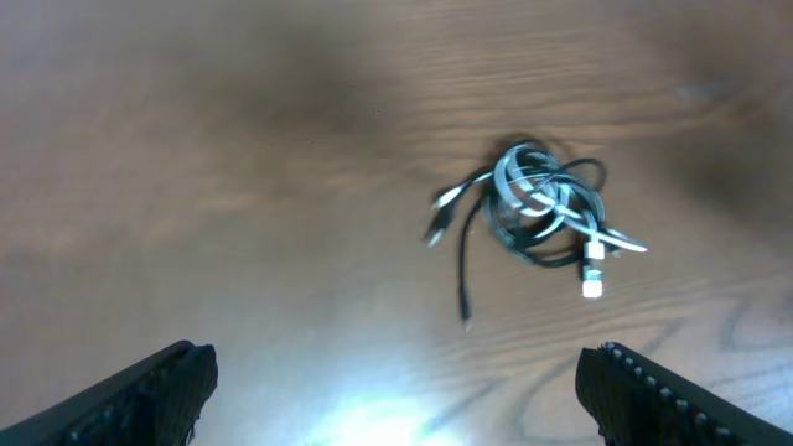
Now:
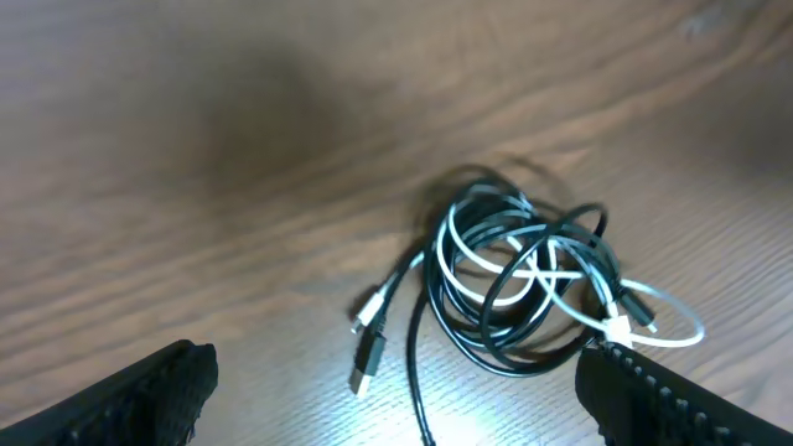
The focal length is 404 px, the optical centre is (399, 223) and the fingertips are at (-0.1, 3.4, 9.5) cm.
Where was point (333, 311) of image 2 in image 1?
[424, 194]
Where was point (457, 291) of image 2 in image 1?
[504, 202]
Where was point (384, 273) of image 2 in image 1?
[459, 180]
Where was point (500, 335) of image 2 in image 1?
[524, 237]
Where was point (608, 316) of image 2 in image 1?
[591, 241]
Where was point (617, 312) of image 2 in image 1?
[597, 239]
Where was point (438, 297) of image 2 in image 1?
[491, 203]
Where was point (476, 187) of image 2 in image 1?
[526, 145]
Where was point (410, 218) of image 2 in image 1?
[483, 153]
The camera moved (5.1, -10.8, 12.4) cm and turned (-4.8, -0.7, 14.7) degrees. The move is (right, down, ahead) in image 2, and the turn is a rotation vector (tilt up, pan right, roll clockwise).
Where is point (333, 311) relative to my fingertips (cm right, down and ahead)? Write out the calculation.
Same point in image 1: (424, 194)
Lens distortion: small
Corrected for the turn = (424, 194) rotated by (4.8, 0.7, -14.7) degrees = (417, 154)
Parallax in y = 154 - 311 = -157 px
Pixels from centre = 154 - 223 = -69 px
Depth = (focal length * move down - pixels from centre * move ahead) / parallax = (404 * (-10.8) - (-69) * 12.4) / (-157) = (-4363.2 - (-855.6)) / (-157) = -3507.6 / (-157) = 22.3 cm
Right of the camera = (x - centre x) * depth / focal length = (333 - 399) * 22.3 / 404 = -3.6 cm
Down from the camera = (y - centre y) * depth / focal length = (311 - 223) * 22.3 / 404 = 4.9 cm
Offset = (right, down, depth) - fingertips = (-3.6, 4.9, 22.3) - (-0.1, 3.4, 9.5) = (-3.5, 1.5, 12.8) cm
Between the fingers? no
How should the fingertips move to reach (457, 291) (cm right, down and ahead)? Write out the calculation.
Same point in image 1: (504, 202)
Lens distortion: small
Corrected for the turn = (504, 202) rotated by (4.8, 0.7, -14.7) degrees = (497, 141)
Parallax in y = 141 - 291 = -150 px
Pixels from centre = 141 - 223 = -82 px
Depth = (focal length * move down - pixels from centre * move ahead) / parallax = (404 * (-10.8) - (-82) * 12.4) / (-150) = (-4363.2 - (-1016.8)) / (-150) = -3346.4 / (-150) = 22.3 cm
Right of the camera = (x - centre x) * depth / focal length = (457 - 399) * 22.3 / 404 = 3.2 cm
Down from the camera = (y - centre y) * depth / focal length = (291 - 223) * 22.3 / 404 = 3.8 cm
Offset = (right, down, depth) - fingertips = (3.2, 3.8, 22.3) - (-0.1, 3.4, 9.5) = (3.3, 0.4, 12.8) cm
Between the fingers? no
